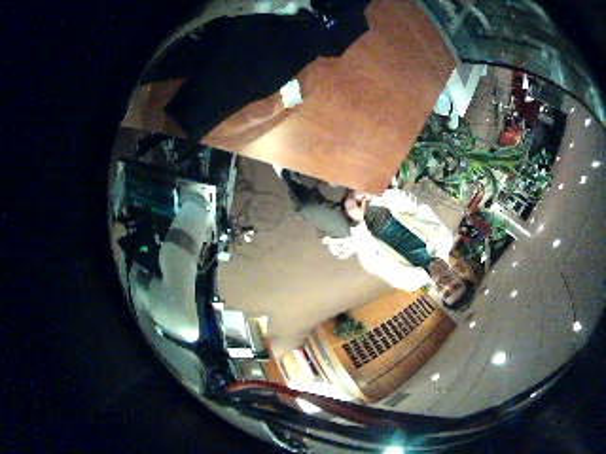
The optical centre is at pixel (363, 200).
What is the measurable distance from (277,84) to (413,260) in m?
0.880

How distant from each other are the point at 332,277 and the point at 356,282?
2.802 feet

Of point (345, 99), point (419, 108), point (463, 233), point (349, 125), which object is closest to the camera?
point (345, 99)

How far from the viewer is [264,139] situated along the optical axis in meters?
0.227

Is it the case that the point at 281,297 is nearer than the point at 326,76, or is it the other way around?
the point at 326,76

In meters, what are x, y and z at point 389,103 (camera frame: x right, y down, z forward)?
(0.066, -0.250, 0.319)

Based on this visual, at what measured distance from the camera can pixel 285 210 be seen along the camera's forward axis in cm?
113.7

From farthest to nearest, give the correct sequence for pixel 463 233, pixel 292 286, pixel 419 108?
pixel 463 233
pixel 292 286
pixel 419 108

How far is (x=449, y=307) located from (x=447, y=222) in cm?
372.3

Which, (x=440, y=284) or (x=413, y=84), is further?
(x=440, y=284)

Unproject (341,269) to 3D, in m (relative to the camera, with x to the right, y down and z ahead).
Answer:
(-0.342, 1.100, 2.095)

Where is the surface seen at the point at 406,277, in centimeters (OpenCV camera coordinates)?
(22.8, 41.1, 68.3)

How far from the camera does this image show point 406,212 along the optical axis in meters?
0.820

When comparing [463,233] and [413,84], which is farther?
[463,233]

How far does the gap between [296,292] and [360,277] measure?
4.161 ft

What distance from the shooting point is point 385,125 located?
352 millimetres

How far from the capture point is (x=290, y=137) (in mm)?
254

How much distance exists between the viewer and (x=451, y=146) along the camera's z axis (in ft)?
1.988

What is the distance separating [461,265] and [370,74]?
323.21 inches

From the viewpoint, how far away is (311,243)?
148.3cm

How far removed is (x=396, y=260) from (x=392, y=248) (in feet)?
0.224

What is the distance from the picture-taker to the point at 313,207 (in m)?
0.562

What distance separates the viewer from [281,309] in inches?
73.77
